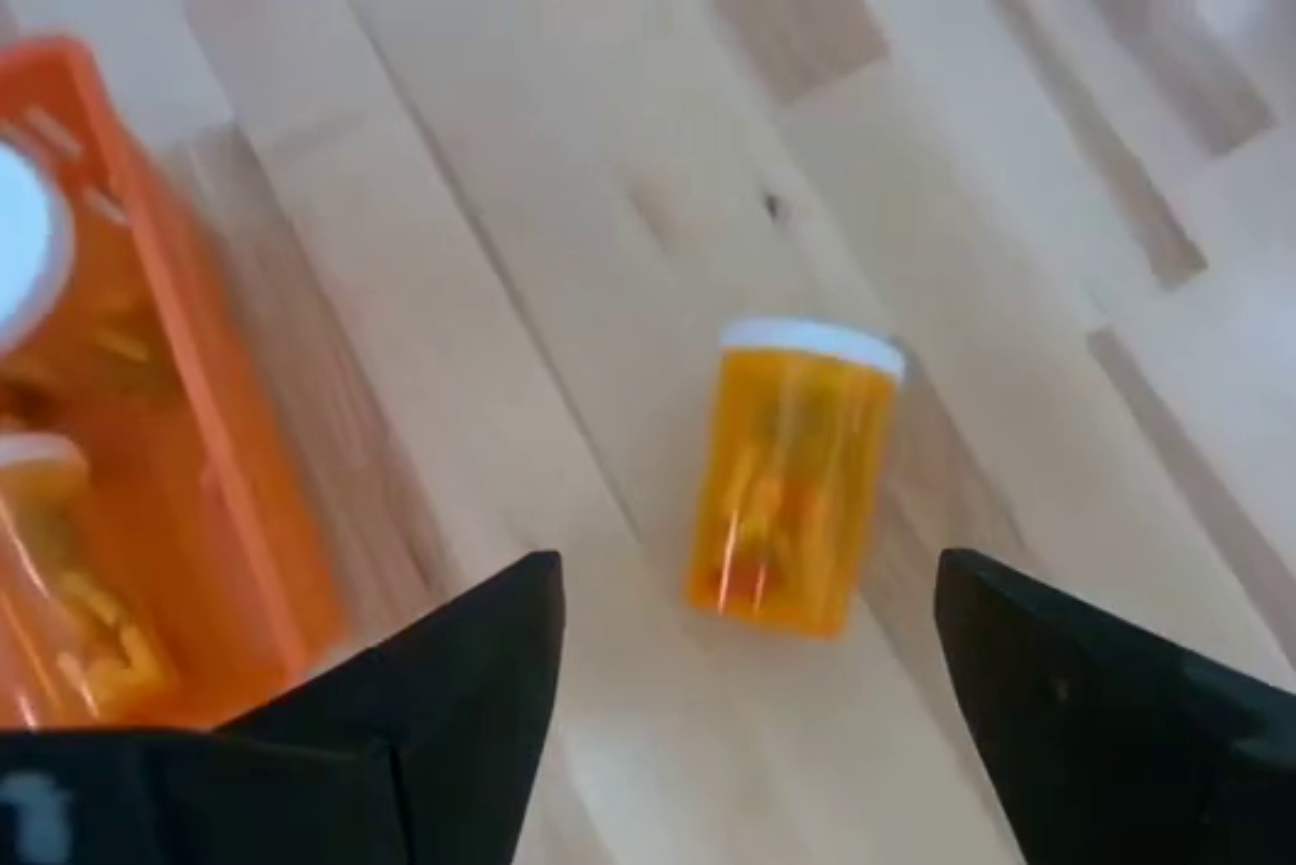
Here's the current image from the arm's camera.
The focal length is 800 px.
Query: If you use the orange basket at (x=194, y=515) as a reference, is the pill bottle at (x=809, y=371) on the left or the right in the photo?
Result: right
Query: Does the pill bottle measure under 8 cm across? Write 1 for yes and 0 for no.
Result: 1
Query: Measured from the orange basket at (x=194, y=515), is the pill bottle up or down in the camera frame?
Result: up
